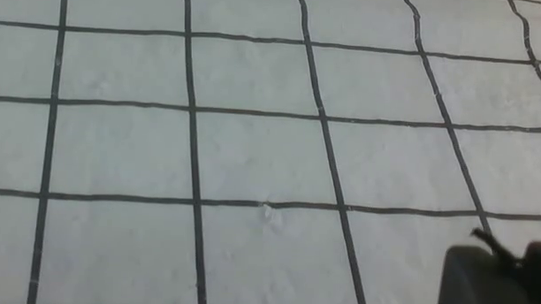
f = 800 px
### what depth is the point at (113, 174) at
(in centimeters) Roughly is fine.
Around 25 cm

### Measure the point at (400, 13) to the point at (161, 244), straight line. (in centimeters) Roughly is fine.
Around 16 cm

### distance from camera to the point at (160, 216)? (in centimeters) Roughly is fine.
Around 24 cm

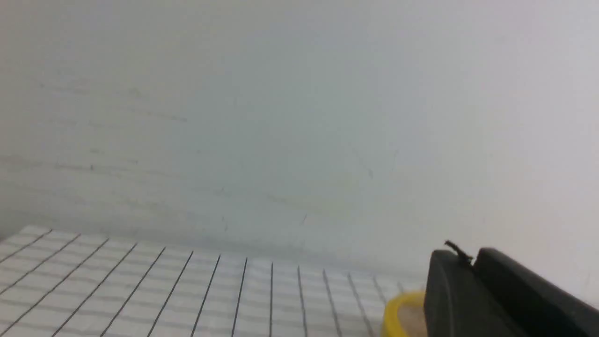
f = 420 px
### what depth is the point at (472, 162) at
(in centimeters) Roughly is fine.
Around 74 cm

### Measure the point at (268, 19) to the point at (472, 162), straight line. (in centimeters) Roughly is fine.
Around 42 cm

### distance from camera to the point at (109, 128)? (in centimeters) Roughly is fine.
Around 67 cm

